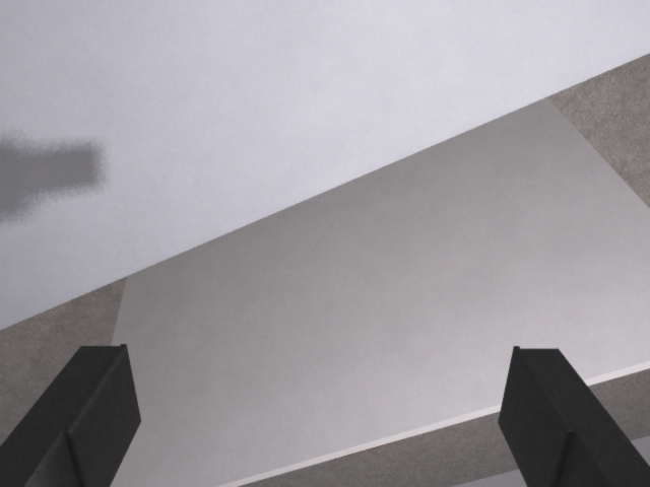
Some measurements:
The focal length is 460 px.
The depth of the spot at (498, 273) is 63 cm.
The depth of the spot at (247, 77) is 38 cm.
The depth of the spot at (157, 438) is 70 cm.
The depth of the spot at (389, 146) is 44 cm.
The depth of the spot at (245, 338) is 75 cm.
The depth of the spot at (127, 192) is 44 cm.
